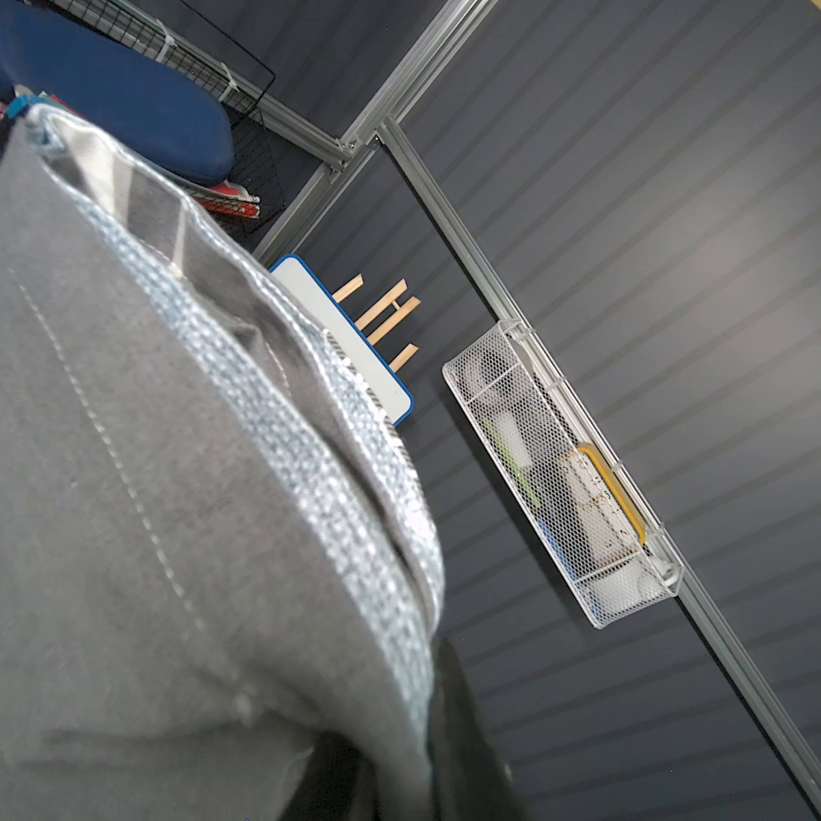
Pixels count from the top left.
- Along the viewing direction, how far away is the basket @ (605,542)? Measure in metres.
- 0.617 m
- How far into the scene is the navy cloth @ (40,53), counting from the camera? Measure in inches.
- 14.5 in
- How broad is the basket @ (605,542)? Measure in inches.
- 5.9 in
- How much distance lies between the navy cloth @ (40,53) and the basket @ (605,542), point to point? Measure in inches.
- 29.6 in
